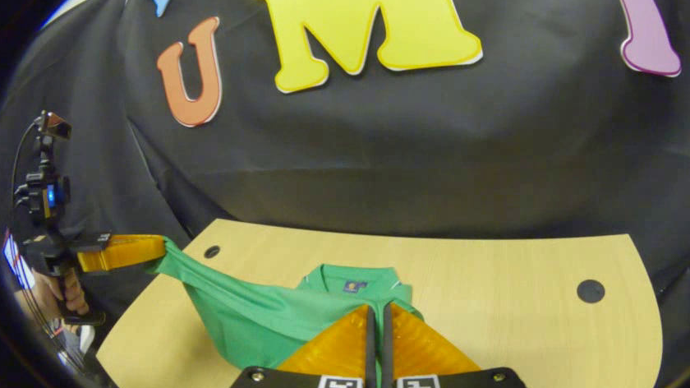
Camera-to-spot at pixel column 325, row 49 range, in millimeters? Number only.

359

what depth is the spot at pixel column 470, row 54 at
Use millimeters. Number only.

271

How far off is the spot at pixel column 261, row 150 from whoever took this picture, in millimeters? Number only.

533

The spot at pixel column 353, row 74 — depth, in millimeters? Number only.

363

In three-dimensional space, how far apart are the spot at pixel column 371, row 220 and the spot at pixel column 325, row 49, in millimeters? Number only.

373

what is distance of the spot at pixel column 595, row 152 to the camera
Use millimeters. Number only.

249

